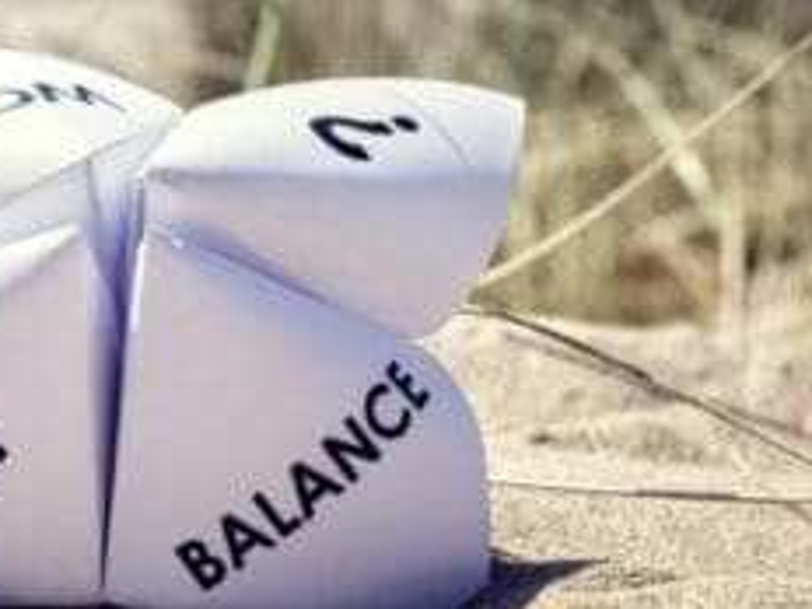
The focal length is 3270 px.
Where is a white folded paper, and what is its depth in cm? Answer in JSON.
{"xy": [152, 393], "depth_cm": 45.6}
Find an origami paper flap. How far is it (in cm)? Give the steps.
Location: (285, 456)
Edges: (131, 337), (470, 596)
Apparent size = sqrt((470 - 131)**2 + (596 - 337)**2) = 427 px
Actual size ~ 6.0 cm
Depth = focal length * actual size / apparent size = 3270 * 6.0 / 427 = 45.9 cm
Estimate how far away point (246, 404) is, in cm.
45.8
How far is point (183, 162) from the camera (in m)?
0.465
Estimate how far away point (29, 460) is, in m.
0.455
